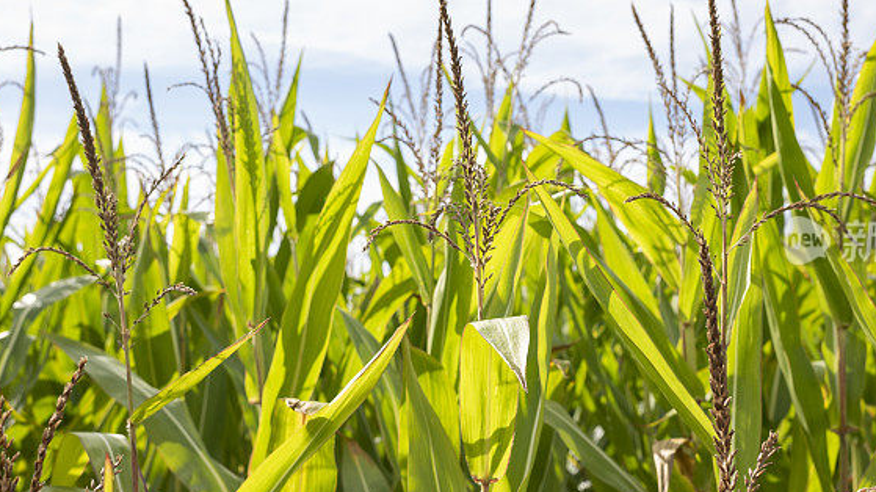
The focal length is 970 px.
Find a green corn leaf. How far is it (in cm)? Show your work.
Pixel: (315, 292)
Endpoints: (256, 464), (384, 94)
Apparent size = √((384 − 256)² + (464 − 94)²) = 392 px
True size ≈ 49.7 cm
Distance from the camera = focal length × true size ÷ apparent size = 970 × 49.7 ÷ 392 = 123.0 cm
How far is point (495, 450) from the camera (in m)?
1.050
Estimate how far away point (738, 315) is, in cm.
118.2
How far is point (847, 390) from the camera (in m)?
1.502
